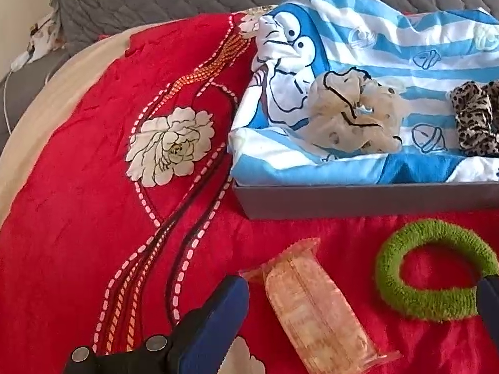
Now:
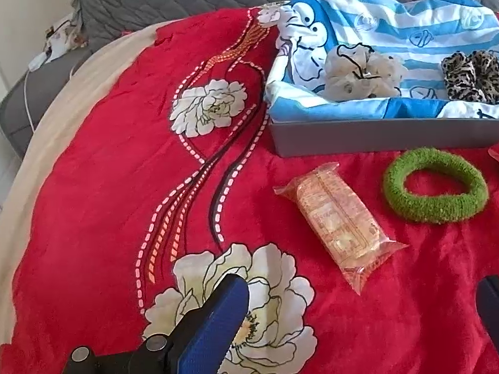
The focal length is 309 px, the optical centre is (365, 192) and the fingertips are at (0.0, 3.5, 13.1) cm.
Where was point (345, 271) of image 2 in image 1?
out of view
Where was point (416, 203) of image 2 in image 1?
[414, 301]
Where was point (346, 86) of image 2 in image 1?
[333, 135]
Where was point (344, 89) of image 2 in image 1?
[330, 138]
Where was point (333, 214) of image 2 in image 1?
[310, 321]
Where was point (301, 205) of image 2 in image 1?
[271, 302]
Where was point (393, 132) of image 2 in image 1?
[390, 198]
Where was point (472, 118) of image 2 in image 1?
[489, 181]
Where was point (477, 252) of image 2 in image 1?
[483, 355]
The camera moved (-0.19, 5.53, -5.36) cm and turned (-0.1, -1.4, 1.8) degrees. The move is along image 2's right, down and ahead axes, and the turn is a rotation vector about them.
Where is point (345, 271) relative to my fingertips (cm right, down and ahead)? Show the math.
In image 1: out of view, so can't triangulate
Estimated depth ≈ 19.2 cm
Right of the camera = (x − centre x) × depth / focal length = (345 − 365) × 19.2 / 309 = -1.2 cm
Down from the camera = (y − centre y) × depth / focal length = (271 − 192) × 19.2 / 309 = 4.9 cm
From the fingertips = (right, down, depth) − fingertips = (-1.2, 4.9, 19.2) − (0.0, 3.5, 13.1) = (-1.2, 1.4, 6.1) cm
If I closed now, would that point be between the fingertips? no
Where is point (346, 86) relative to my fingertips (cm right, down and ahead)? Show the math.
In image 1: (333, 135)
Lens distortion: too large to triangulate
Estimated depth ≈ 26.1 cm
Right of the camera ≈ -1.7 cm
Down from the camera ≈ -9.4 cm
From the fingertips = (right, down, depth) − fingertips = (-1.7, -9.4, 26.1) − (0.0, 3.5, 13.1) = (-1.7, -12.9, 13.0) cm
If I closed now, would that point be between the fingertips? no
